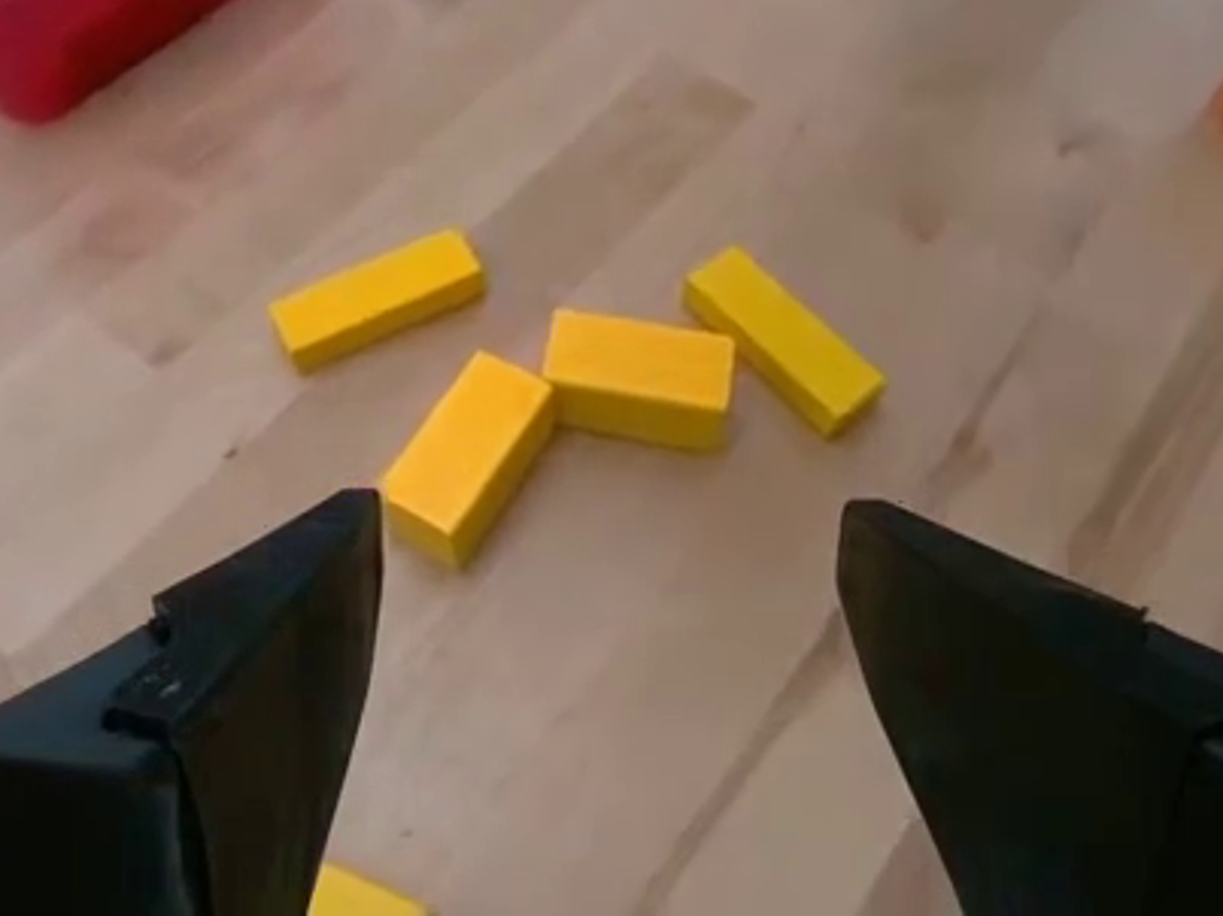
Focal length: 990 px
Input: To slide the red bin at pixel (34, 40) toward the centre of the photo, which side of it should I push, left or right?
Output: left
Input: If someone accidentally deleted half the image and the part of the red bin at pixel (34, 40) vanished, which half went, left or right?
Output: left
